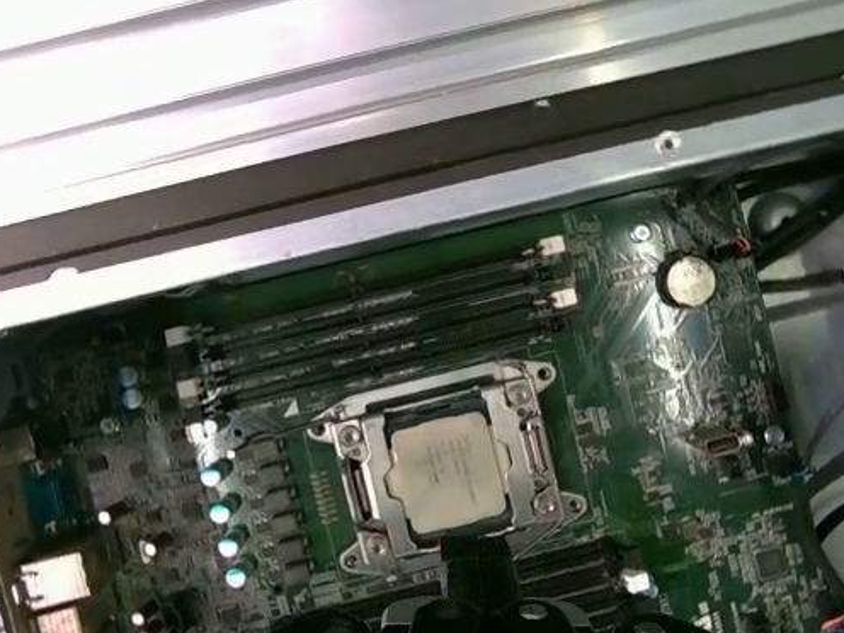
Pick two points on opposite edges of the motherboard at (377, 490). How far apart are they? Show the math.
Actual size ≈ 30.5 cm
Endpoints: (13, 555), (782, 419)
Apparent size = sqrt((782 - 13)^2 + (555 - 419)^2) = 781 px
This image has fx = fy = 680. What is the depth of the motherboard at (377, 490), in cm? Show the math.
Distance from the camera = focal length * actual size / apparent size = 680 * 30.5 / 781 = 26.6 cm
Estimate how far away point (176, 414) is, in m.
0.272
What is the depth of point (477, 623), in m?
0.106
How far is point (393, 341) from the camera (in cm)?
27.1
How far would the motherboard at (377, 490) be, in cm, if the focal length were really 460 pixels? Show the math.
Distance from the camera = focal length * actual size / apparent size = 460 * 30.5 / 781 = 18.0 cm
